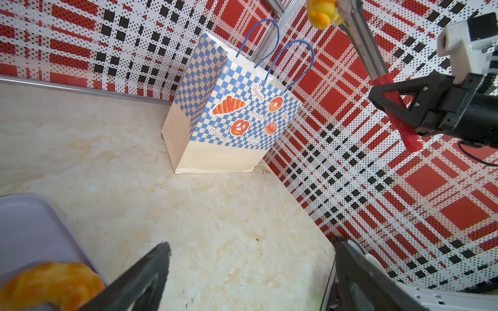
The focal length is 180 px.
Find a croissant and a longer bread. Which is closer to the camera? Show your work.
Croissant: pixel (232, 104), depth ~ 37.5 cm
Longer bread: pixel (66, 285), depth ~ 19.9 cm
Comparison: 19.9 < 37.5
Closer: longer bread
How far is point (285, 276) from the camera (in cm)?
41.1
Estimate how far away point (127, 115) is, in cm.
46.3
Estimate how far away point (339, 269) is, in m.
0.09
